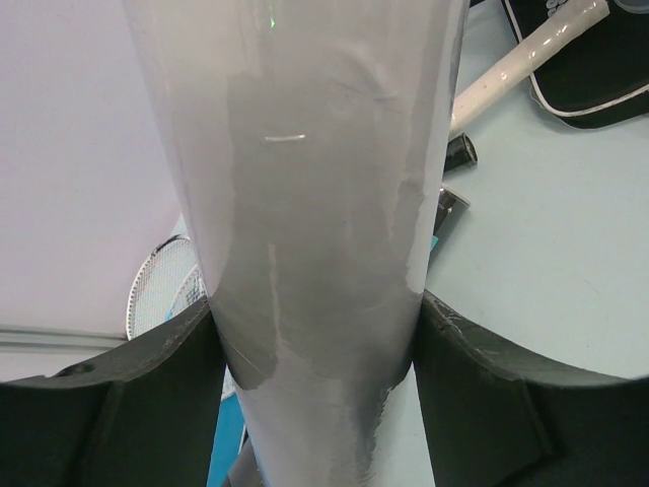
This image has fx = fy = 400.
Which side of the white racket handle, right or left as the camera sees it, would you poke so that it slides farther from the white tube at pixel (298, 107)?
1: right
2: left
2
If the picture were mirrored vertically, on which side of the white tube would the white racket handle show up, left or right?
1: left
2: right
2
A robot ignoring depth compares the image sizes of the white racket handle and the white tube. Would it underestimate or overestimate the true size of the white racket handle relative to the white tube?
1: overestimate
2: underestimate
2
